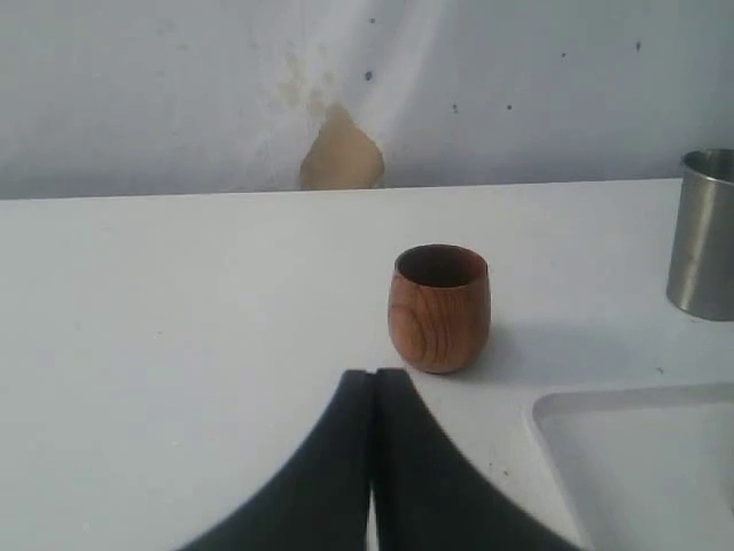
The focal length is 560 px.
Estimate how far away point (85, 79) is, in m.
0.712
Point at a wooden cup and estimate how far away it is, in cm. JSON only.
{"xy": [439, 308], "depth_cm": 37.0}
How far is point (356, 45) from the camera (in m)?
0.703
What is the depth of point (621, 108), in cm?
75.5
